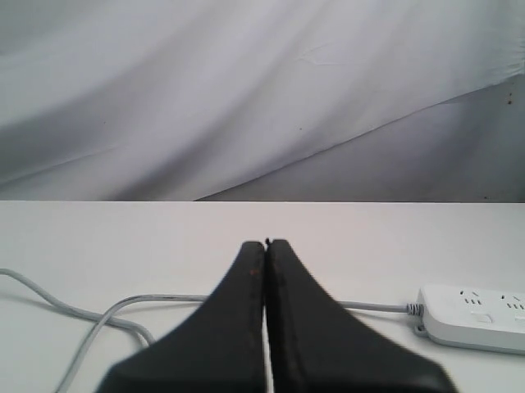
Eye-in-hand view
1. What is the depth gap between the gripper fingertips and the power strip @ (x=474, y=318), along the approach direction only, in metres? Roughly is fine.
Roughly 0.22 m.
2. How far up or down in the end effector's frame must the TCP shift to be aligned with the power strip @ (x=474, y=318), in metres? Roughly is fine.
Down 0.20 m.
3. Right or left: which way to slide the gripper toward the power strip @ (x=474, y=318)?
Right.
